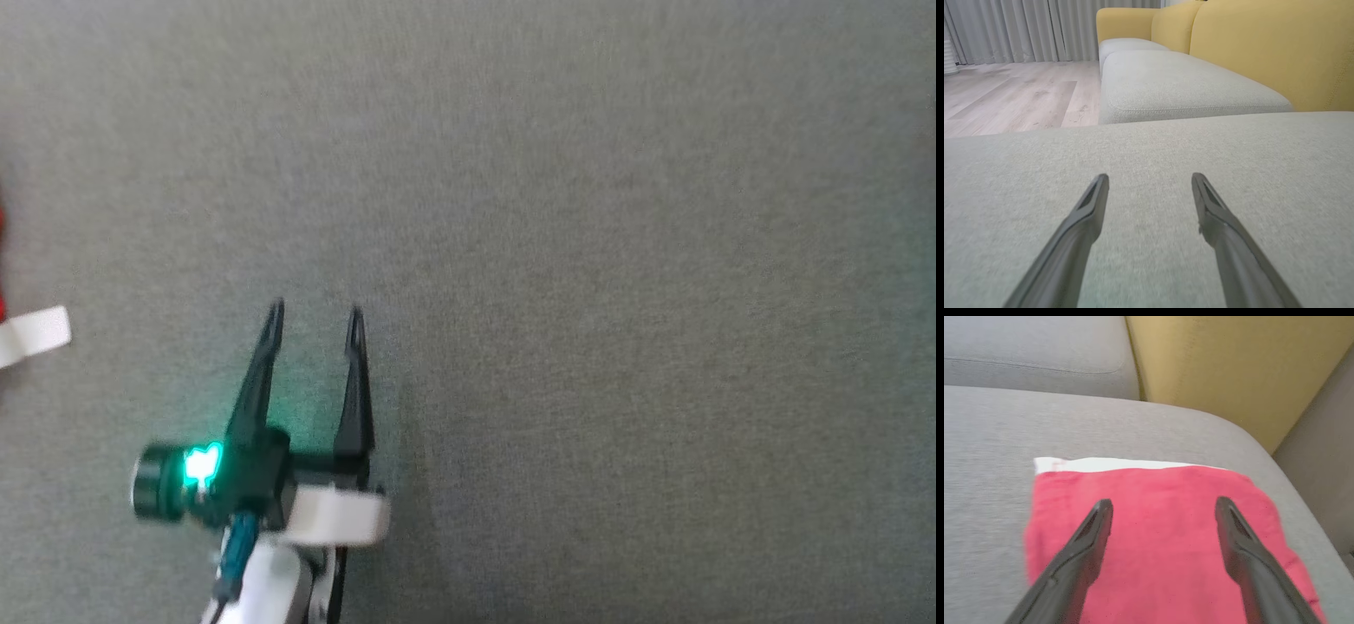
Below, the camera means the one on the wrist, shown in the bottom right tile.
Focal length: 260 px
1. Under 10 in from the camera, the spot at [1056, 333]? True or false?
false
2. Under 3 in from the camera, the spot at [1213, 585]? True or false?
false
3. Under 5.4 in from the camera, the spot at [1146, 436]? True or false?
false
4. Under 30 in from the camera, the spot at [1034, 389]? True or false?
true
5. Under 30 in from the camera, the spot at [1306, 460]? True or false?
true
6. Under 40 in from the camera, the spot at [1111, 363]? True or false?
true
